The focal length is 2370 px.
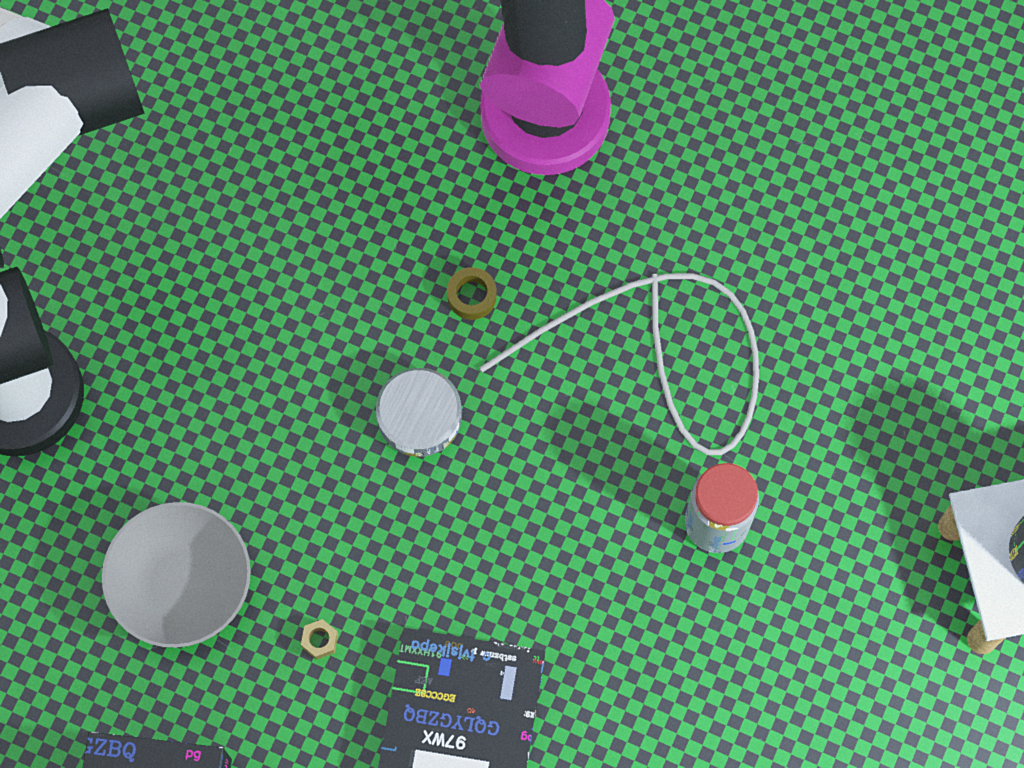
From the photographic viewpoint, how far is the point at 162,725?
90.21 inches

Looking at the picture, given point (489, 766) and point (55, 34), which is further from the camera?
point (489, 766)

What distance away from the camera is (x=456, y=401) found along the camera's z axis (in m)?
2.354

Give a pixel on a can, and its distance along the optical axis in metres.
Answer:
(418,412), 2.350 metres

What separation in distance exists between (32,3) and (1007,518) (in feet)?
3.773

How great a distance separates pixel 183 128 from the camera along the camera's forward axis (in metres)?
2.480

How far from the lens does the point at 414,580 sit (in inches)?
91.92

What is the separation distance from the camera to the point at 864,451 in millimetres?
2375

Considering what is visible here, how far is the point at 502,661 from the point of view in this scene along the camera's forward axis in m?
2.284

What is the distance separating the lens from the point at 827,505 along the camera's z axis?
235.8cm

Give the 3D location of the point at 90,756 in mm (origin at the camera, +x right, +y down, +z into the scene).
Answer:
(-393, 347, 2207)

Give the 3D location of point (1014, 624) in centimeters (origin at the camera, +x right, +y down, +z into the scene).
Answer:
(47.4, 22.7, 223.4)

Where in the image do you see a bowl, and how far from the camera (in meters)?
(176,574), 2.332 meters

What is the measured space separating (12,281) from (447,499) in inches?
18.99

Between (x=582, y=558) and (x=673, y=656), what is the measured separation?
0.132 m

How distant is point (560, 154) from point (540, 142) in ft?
0.080

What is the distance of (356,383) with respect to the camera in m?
2.396

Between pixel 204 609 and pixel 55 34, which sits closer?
pixel 55 34

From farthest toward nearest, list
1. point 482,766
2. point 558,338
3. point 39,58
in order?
point 558,338, point 482,766, point 39,58
